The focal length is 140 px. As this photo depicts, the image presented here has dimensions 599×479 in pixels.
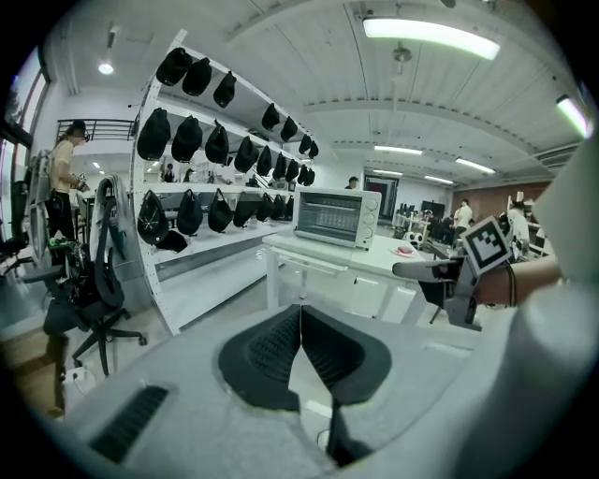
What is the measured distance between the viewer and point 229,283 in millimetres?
1203

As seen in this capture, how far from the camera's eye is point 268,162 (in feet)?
3.578

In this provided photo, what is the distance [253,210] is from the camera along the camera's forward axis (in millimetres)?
1019

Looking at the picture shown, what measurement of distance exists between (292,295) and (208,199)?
202.4 cm

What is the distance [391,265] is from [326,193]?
0.429 metres

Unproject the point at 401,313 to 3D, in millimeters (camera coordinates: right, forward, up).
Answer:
(1055, 1162, -791)

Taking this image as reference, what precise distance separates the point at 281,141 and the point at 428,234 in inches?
206.14

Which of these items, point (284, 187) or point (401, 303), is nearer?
point (401, 303)

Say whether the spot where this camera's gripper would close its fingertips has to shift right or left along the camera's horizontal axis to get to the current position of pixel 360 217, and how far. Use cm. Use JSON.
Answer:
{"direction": "right", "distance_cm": 26.5}

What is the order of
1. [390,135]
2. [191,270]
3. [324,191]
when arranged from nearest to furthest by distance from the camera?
[324,191], [191,270], [390,135]

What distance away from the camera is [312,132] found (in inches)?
116.22

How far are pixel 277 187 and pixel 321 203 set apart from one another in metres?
1.321

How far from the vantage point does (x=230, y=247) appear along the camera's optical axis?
177.5cm

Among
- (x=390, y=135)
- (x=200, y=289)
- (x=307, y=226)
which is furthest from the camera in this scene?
(x=390, y=135)

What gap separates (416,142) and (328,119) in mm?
2398

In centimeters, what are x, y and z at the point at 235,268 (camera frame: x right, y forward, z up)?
(-71.3, 147.4, -34.3)

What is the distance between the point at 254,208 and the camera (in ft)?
3.327

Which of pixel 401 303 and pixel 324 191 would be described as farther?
pixel 401 303

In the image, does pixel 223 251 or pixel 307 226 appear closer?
pixel 307 226

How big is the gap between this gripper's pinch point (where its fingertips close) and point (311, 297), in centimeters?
140.4

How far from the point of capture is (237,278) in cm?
129.0

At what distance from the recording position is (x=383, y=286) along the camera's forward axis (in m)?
1.607

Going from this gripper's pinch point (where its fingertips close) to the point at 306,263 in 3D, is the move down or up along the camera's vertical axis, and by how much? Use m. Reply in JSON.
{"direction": "down", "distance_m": 0.047}

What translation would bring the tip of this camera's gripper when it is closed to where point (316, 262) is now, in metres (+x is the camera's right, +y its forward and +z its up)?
(0.056, 0.406, -0.040)

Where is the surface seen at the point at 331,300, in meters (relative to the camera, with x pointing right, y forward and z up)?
(0.330, 1.355, -0.652)

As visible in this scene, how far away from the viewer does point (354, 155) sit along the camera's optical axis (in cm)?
421.8

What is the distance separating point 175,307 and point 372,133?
4690mm
